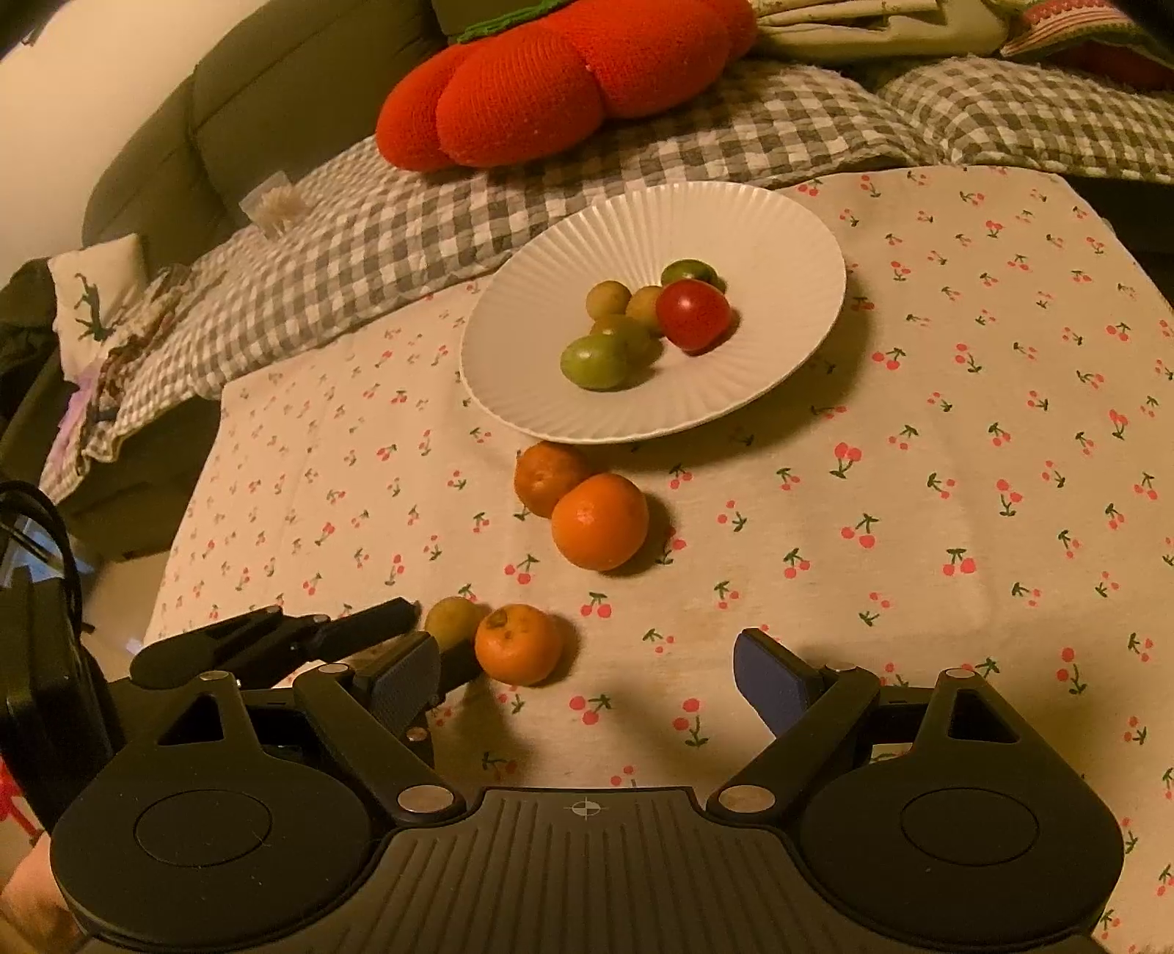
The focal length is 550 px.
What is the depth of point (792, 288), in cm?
25.2
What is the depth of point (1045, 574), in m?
0.161
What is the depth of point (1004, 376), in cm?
20.6
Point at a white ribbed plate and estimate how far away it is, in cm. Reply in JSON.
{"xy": [780, 263], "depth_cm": 26.5}
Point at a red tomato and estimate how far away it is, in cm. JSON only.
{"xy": [690, 310], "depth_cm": 26.0}
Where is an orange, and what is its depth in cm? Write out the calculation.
Location: (601, 518)
Endpoints: (561, 553), (642, 492)
Apparent size = √((642 - 561)² + (553 - 492)²) = 101 px
Actual size ≈ 4.2 cm
Distance = focal length × actual size / apparent size = 550 × 4.2 / 101 = 22.9 cm
